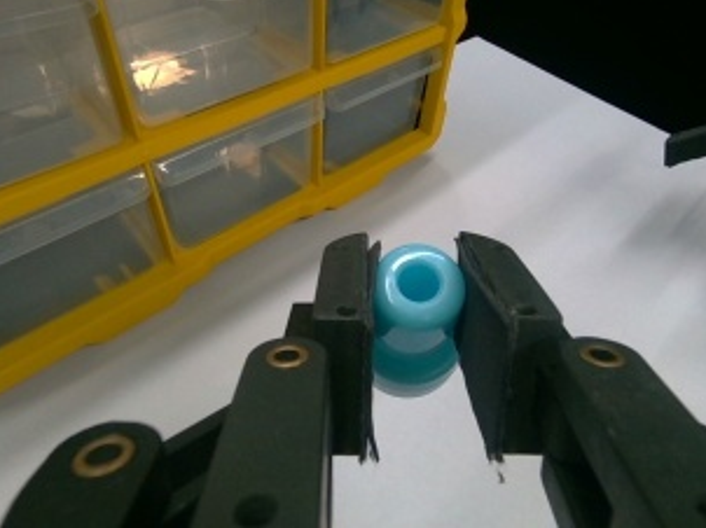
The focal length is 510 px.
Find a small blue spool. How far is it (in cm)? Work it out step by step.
Pixel: (419, 288)
Edge pixels: (419, 244), (419, 396)
Size in pixels = 396 − 244 = 152 px
True size ≈ 2.9 cm
Depth = focal length × true size ÷ size in pixels = 510 × 2.9 ÷ 152 = 9.7 cm
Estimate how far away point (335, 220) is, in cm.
39.6
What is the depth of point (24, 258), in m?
0.250
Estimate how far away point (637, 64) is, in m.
0.983
